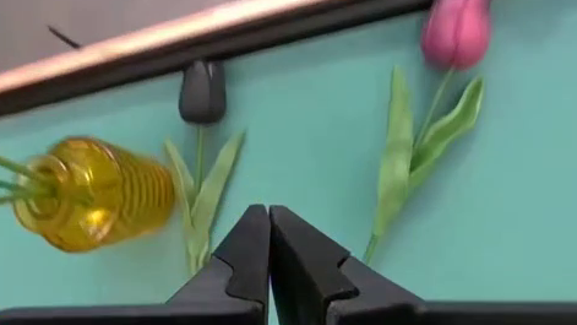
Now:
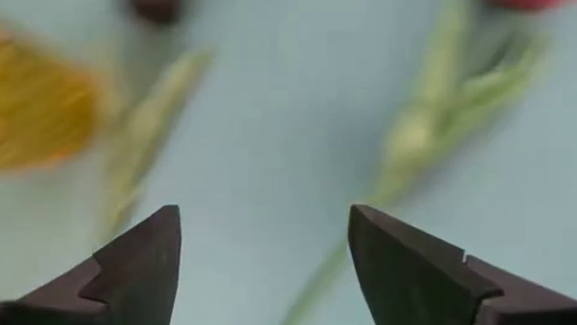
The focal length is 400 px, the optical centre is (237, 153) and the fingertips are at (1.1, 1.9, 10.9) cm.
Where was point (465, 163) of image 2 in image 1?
[445, 185]
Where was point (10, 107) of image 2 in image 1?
[126, 197]
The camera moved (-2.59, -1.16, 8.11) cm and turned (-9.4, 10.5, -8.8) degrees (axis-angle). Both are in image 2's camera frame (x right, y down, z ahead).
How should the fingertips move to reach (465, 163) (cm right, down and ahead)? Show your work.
Match in image 1: (445, 185)
Lens distortion: small
With the camera's turn undone = (445, 185) rotated by (9.4, -10.5, 8.8) degrees = (357, 143)
Parallax in x = 357 − 465 = -108 px
Pixels from centre = 357 − 237 = 120 px
Depth = (focal length × move right − pixels from centre × move ahead) ÷ parallax = (400 × (-2.59) − 120 × 8.11) ÷ (-108) = (-1036 − 973.2) ÷ (-108) = -2009.2 ÷ (-108) = 18.6 cm
Right of the camera = (x − centre x) × depth ÷ focal length = (465 − 237) × 18.6 ÷ 400 = 10.6 cm
Down from the camera = (y − centre y) × depth ÷ focal length = (163 − 153) × 18.6 ÷ 400 = 0.5 cm
From the fingertips = (right, down, depth) − fingertips = (10.6, 0.5, 18.6) − (1.1, 1.9, 10.9) = (9.5, -1.4, 7.7) cm
Is that point where the fingertips would close? no
